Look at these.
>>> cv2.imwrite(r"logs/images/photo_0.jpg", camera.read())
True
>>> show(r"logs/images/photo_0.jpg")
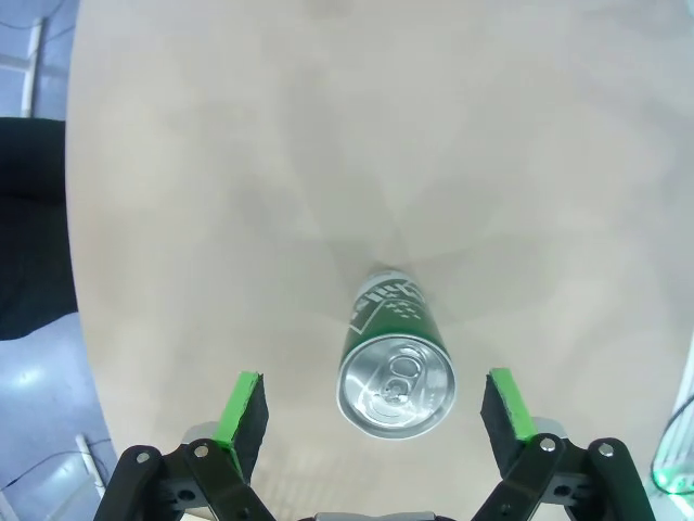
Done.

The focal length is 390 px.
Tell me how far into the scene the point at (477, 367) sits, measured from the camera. Approximately 291 mm
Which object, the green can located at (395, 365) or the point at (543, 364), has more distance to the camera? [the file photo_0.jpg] The point at (543, 364)
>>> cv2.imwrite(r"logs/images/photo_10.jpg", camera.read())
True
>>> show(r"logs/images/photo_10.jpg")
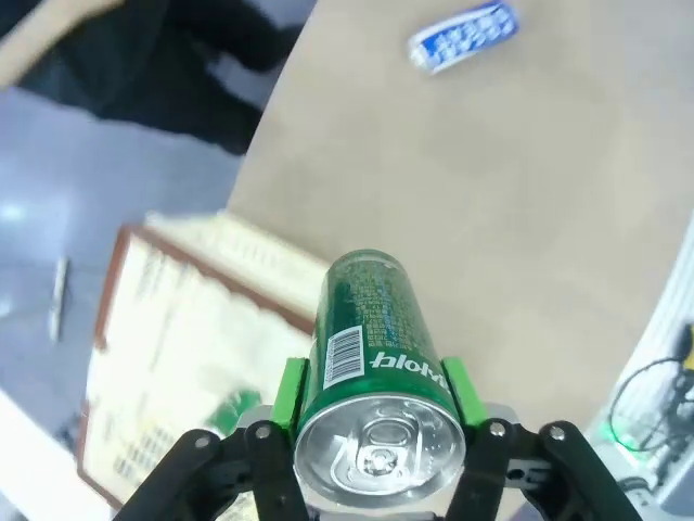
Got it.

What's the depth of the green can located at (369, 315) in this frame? Approximately 138 mm
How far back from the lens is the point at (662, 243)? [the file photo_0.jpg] Approximately 251 mm
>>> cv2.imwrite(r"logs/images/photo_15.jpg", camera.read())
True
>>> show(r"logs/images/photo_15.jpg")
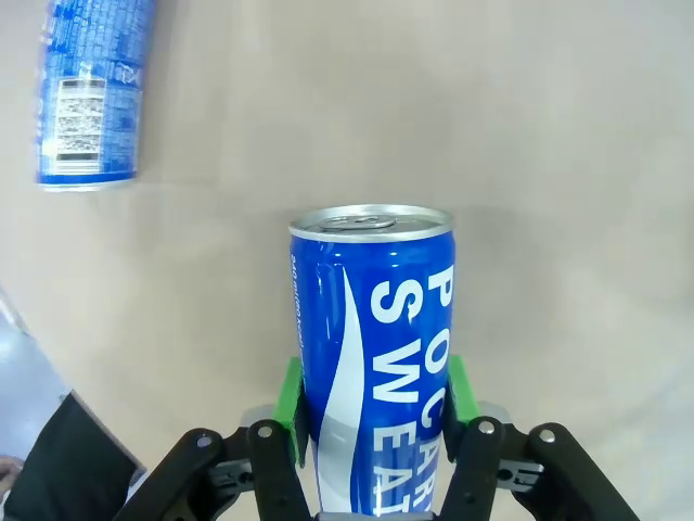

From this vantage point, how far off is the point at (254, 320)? Approximately 199 mm
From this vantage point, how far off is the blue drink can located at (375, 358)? Approximately 106 mm
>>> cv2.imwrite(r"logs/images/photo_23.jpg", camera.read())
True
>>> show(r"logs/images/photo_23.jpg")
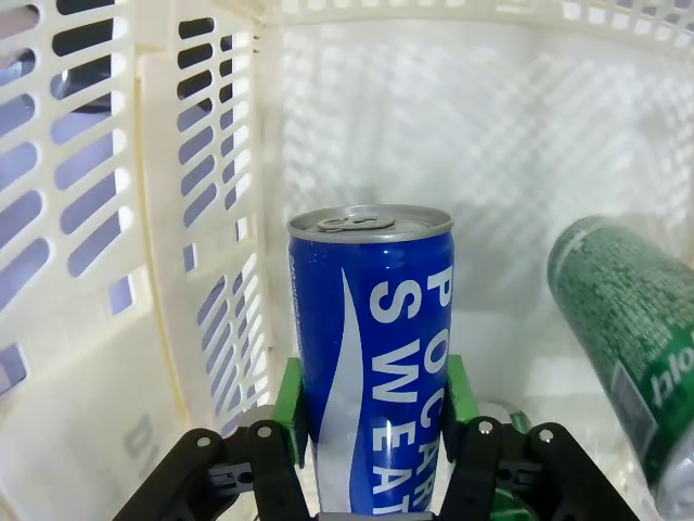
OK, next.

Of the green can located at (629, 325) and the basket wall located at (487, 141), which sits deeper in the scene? The basket wall
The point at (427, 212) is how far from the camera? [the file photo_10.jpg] Approximately 464 mm
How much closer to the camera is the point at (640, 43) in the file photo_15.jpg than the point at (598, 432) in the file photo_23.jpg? 55 mm
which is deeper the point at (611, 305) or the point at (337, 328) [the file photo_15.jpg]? The point at (611, 305)
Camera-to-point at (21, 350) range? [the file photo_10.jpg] Approximately 1722 mm
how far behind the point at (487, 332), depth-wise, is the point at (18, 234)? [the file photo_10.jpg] Approximately 1136 mm
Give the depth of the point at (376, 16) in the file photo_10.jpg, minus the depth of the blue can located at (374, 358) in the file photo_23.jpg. 328 mm
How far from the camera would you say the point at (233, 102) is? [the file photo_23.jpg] Approximately 156 mm
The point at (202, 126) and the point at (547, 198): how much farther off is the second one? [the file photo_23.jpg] Approximately 31 mm
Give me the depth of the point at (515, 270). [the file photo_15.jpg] Approximately 184 mm
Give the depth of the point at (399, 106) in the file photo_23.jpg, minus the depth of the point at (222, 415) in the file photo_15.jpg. -52 mm
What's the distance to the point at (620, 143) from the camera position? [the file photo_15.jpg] Approximately 160 mm
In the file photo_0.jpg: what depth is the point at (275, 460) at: Approximately 333 mm
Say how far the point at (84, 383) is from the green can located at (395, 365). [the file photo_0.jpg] Approximately 1812 mm
